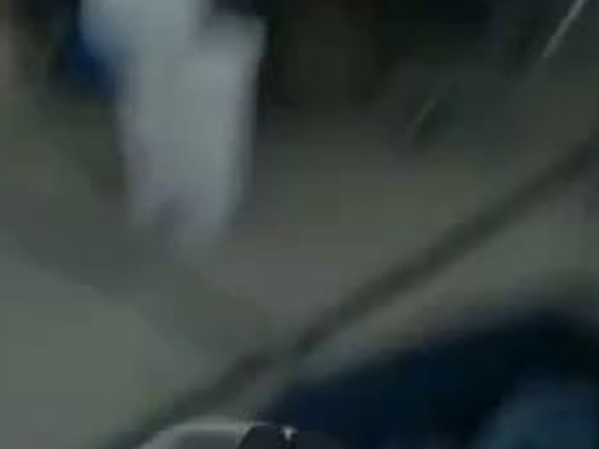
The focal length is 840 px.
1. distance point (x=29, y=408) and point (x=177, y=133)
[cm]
~105.7cm
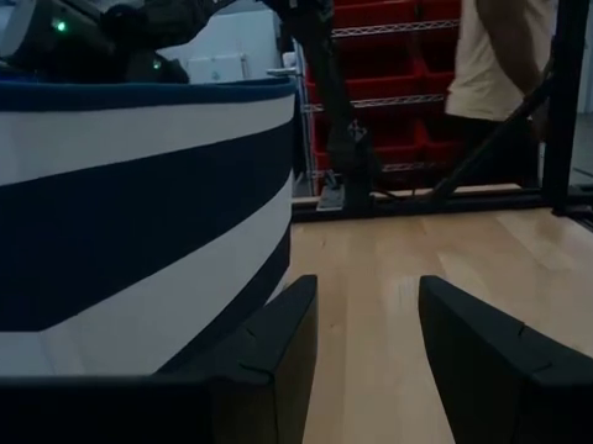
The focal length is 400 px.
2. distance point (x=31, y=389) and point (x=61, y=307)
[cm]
~17.8cm
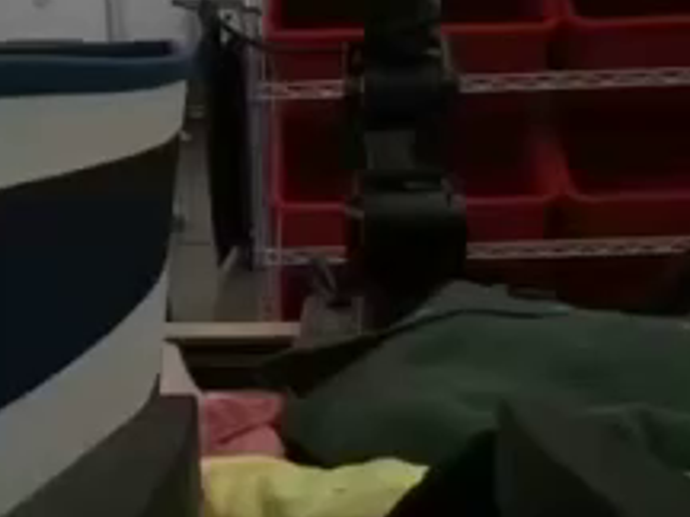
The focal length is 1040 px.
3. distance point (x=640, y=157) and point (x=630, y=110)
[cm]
~10.0cm
